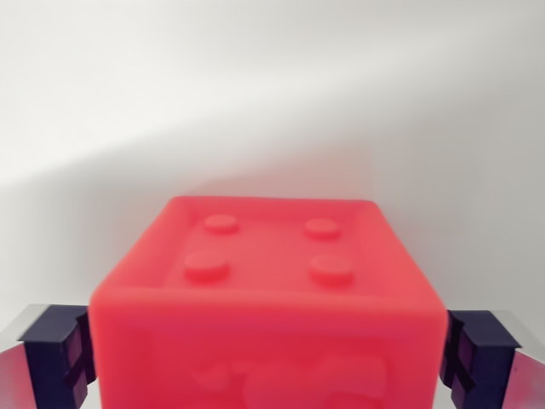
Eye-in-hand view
Tell me the distance from the viewpoint to pixel (x=387, y=83). Give it in cm. No need to be exact. Tell me briefly.

In camera coordinates, pixel (x=387, y=83) has a depth of 10 cm.

Find out if pixel (x=506, y=182) is farther than 5.8 cm from the camera
(Y/N)

Y

How far away from the viewer does pixel (x=35, y=243) sit (cm)? No need to be exact. Tell me briefly.

Along the camera's viewing axis, pixel (x=35, y=243) is 11 cm out.

Work out how far pixel (x=485, y=118) is from the camera's viewpoint. Give it in cm. No need to be exact. Tell me briefly.

The z-distance from the camera to pixel (x=485, y=118) is 11 cm.

Please tell me whether pixel (x=261, y=96) or pixel (x=191, y=313) is farther from the camera. Tell me briefly.

Of pixel (x=261, y=96) and pixel (x=191, y=313), the one with the larger depth is pixel (x=261, y=96).

